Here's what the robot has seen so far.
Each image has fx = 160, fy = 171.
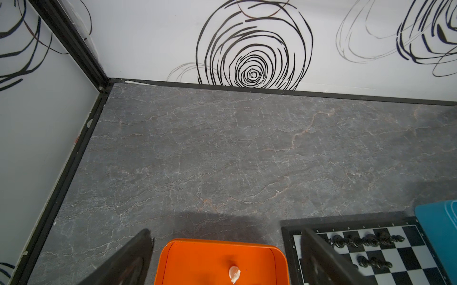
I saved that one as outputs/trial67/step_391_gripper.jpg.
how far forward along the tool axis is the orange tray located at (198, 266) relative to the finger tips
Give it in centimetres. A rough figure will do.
9 centimetres or so.
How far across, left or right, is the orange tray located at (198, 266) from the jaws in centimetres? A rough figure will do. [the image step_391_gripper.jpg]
Best guess: 5 centimetres to the left.
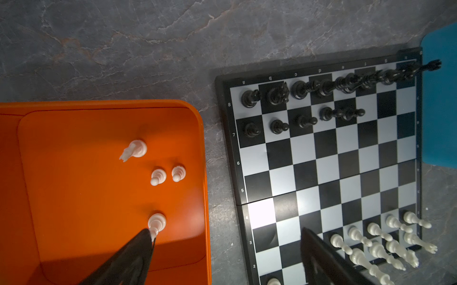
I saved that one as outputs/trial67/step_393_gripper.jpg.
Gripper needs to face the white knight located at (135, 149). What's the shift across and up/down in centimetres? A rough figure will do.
The move is 9 centimetres to the left and 1 centimetre up.
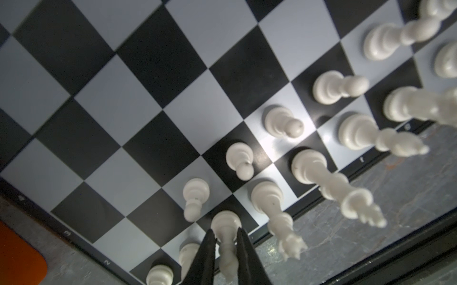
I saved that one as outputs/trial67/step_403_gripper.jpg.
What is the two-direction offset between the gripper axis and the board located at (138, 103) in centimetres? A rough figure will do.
Correction is 5 centimetres to the left and 7 centimetres up.
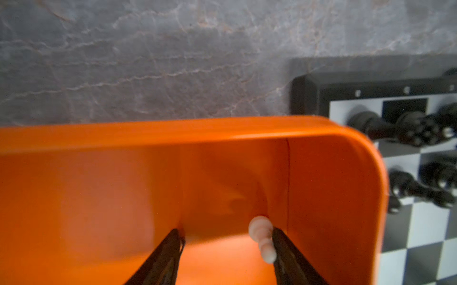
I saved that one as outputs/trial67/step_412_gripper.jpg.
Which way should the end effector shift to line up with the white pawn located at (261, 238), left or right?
The answer is right.
